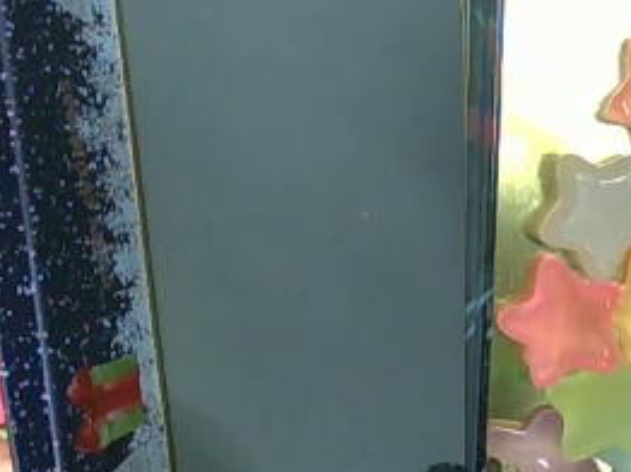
I want to know how far the spot at pixel (39, 85) is from the camera. Answer in a sentence.

It's 21.5 centimetres away.

Which one is closer to the lens, the spot at pixel (30, 263) or the spot at pixel (205, 179), in this image? Tell me briefly.

The spot at pixel (30, 263), I think.

In this image, which is closer: the spot at pixel (446, 3) or the spot at pixel (203, 441)? Tell me briefly.

the spot at pixel (446, 3)

depth of the spot at pixel (193, 309)
Answer in a sentence.

It's about 24.6 centimetres away.

If I'm looking through this camera, how far away is the spot at pixel (107, 164)? Tell me briefly.

Roughly 23.7 centimetres.

